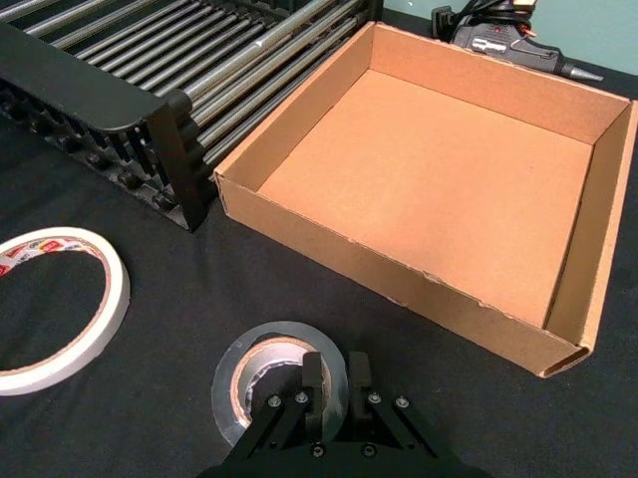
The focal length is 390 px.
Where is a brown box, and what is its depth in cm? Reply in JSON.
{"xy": [380, 268], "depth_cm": 19.9}
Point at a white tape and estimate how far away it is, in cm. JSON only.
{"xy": [110, 289], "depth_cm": 20.6}
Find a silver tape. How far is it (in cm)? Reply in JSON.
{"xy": [234, 373], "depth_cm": 17.8}
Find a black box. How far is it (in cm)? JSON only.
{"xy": [89, 100], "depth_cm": 17.5}
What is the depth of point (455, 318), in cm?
19.6
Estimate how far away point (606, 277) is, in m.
0.180
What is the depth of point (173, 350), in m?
0.199
